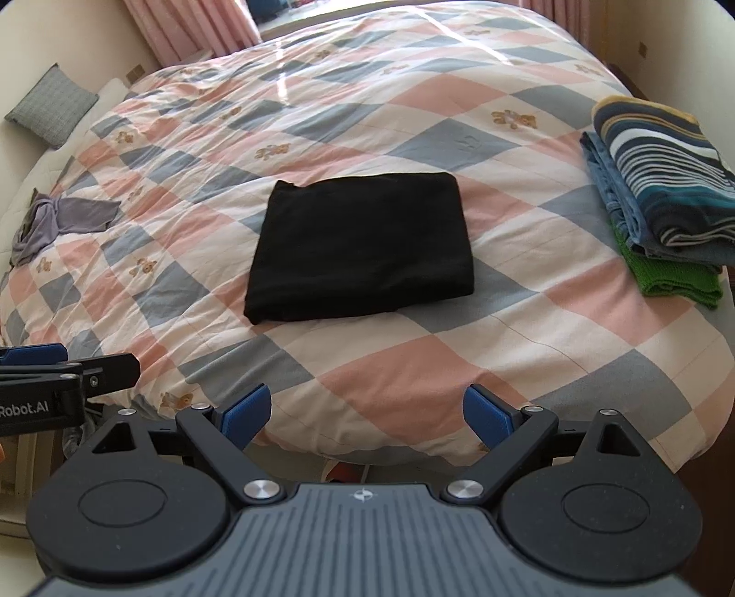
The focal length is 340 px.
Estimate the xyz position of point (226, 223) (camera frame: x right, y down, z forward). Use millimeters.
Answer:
(-245, -158, 552)

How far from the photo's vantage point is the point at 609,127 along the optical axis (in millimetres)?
327

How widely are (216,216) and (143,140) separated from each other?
2.259 feet

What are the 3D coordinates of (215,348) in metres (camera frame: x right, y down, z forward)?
(-0.210, 0.048, 0.444)

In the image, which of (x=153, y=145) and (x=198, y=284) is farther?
(x=153, y=145)

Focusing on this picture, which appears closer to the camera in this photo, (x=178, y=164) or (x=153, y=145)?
(x=178, y=164)

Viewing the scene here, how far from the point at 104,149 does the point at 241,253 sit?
896mm

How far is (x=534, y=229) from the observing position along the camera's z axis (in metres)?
0.40

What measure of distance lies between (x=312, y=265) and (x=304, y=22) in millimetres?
1879

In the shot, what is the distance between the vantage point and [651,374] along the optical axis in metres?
0.28

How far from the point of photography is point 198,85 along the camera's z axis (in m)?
0.98

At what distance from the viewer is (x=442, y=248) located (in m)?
0.39

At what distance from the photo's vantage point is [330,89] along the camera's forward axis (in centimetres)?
71.6

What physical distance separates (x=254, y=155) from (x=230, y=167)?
6.2 centimetres

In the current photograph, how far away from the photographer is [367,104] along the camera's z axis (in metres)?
0.60

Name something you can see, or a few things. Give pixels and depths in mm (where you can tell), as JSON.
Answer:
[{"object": "neat rectangle", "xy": [363, 248], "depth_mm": 424}, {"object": "grey checked cushion", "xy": [53, 105]}, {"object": "crumpled grey-lilac garment", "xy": [60, 218]}]

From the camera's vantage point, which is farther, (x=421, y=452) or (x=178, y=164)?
(x=178, y=164)

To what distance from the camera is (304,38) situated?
952mm
